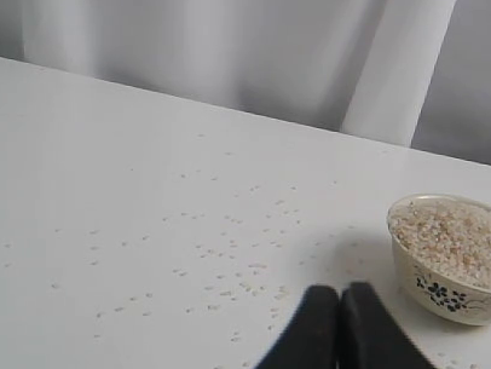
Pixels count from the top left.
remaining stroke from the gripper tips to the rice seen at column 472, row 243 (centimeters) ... 30.2
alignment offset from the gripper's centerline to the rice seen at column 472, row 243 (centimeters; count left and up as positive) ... -10.2, -12.0
